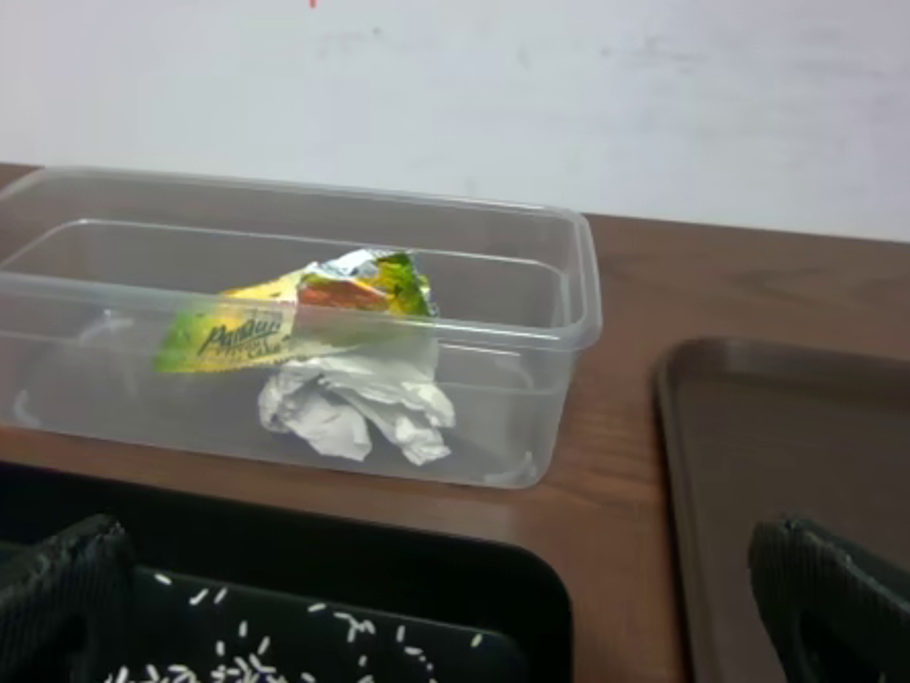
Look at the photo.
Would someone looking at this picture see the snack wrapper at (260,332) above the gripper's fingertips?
Yes.
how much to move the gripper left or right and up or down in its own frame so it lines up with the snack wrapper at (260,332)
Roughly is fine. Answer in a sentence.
The sideways and vertical offset from the gripper's axis to the snack wrapper at (260,332) is 0.08 m to the left and 0.06 m down.
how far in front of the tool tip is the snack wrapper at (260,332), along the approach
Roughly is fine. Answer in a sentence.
Along the tool axis, the snack wrapper at (260,332) sits beyond the tool tip by 0.18 m.
